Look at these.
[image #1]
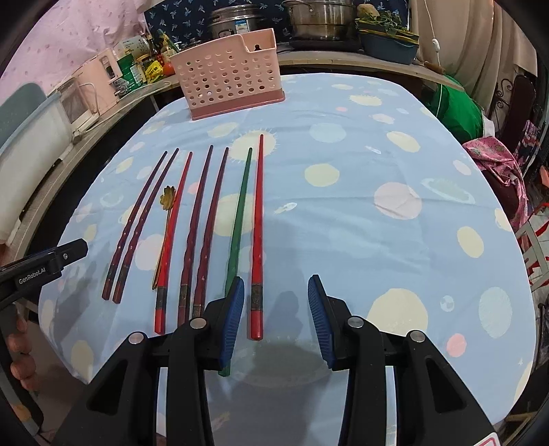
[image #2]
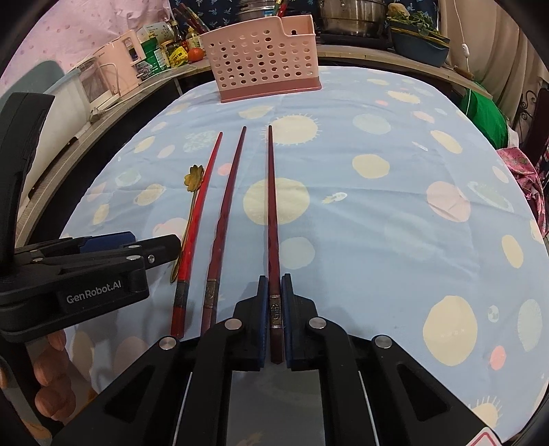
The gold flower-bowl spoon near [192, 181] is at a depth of 19.0 centimeters.
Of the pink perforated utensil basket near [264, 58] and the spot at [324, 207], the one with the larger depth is the pink perforated utensil basket near [264, 58].
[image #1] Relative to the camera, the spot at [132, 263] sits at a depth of 17.6 centimeters.
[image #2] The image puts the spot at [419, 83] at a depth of 32.4 centimeters.
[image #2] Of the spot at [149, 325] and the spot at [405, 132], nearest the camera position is the spot at [149, 325].
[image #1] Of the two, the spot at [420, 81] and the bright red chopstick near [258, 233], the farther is the spot at [420, 81].
